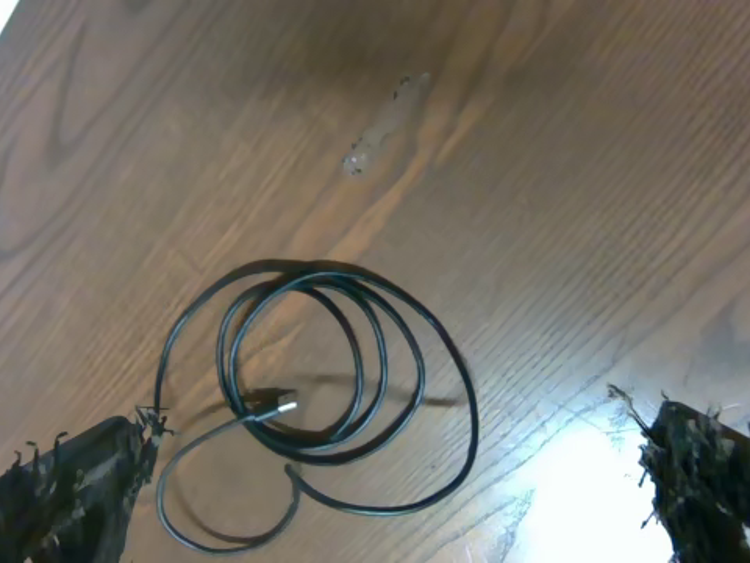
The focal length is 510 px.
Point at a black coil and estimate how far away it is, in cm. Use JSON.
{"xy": [310, 279], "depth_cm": 34.6}
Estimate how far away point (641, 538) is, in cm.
30.3
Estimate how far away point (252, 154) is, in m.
0.356
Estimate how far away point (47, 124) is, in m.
0.400
